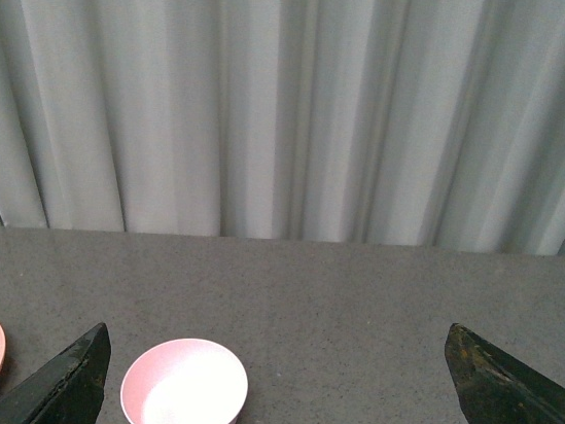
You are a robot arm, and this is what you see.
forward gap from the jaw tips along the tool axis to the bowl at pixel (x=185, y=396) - 22 centimetres
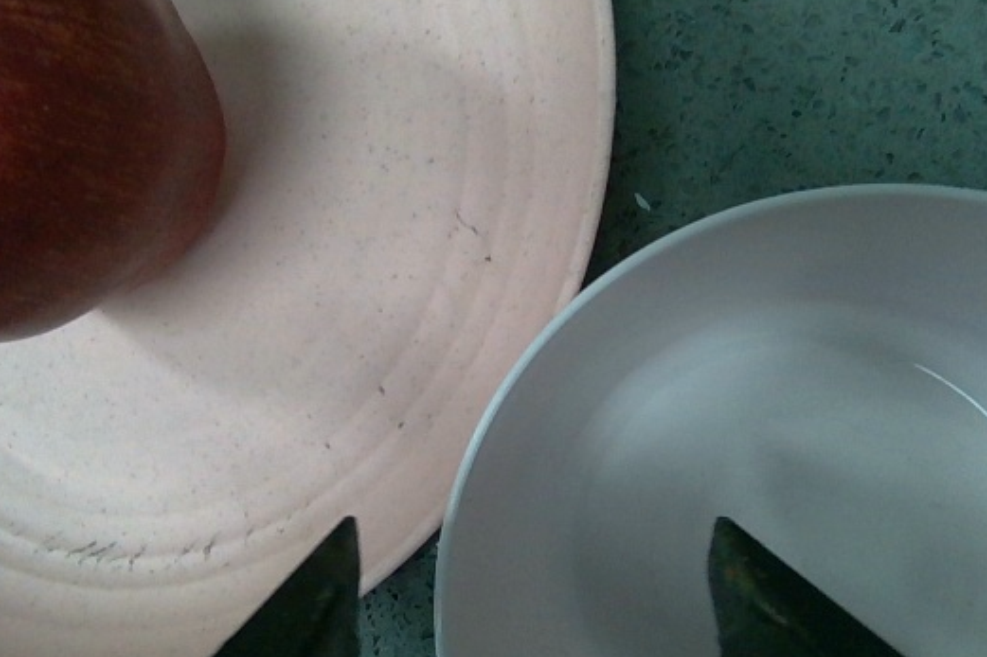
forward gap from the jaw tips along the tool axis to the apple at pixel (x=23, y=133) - 3 centimetres
